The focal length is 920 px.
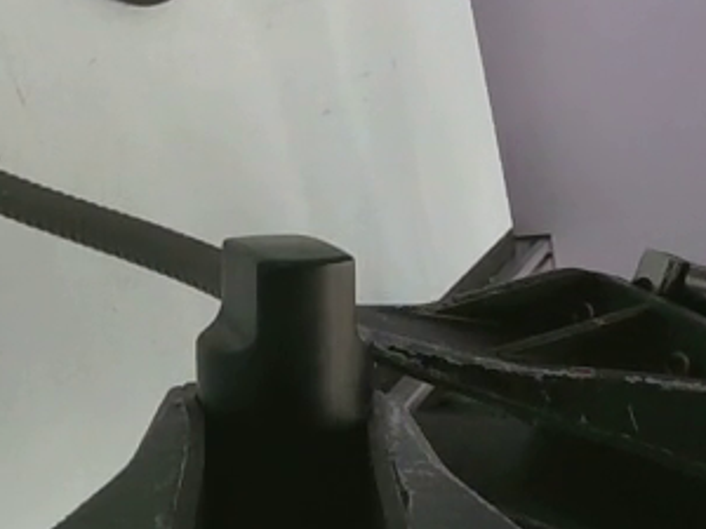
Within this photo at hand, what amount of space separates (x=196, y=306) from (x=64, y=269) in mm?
86

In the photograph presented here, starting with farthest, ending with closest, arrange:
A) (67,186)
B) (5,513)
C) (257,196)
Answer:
(257,196)
(67,186)
(5,513)

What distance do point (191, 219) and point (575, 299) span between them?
26.4 cm

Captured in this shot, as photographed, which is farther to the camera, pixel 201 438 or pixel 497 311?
pixel 497 311

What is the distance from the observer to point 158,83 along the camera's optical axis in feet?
1.406

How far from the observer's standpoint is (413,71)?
0.675 m

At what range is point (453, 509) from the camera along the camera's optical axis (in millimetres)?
99

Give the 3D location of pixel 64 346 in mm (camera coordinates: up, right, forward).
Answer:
(-34, -118, 369)

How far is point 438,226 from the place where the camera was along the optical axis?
699 millimetres

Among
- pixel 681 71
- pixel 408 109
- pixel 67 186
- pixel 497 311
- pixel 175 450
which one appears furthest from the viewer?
pixel 681 71

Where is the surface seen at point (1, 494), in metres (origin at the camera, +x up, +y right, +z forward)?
(-0.087, -0.133, 0.338)

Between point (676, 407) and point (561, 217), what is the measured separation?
2.368 feet

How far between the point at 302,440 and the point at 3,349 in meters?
0.252

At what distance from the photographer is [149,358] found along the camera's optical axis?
16.27 inches

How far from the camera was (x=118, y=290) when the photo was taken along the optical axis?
39.9 cm

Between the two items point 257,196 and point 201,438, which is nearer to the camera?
point 201,438

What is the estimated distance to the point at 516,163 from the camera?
0.880 metres

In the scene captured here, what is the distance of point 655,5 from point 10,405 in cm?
63.8

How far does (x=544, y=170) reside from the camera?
87.1 cm

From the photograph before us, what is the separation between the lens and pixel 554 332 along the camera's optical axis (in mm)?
194

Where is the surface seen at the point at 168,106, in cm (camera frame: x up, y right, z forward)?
(7.5, -8.8, 43.4)

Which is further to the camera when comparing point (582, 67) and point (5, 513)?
point (582, 67)
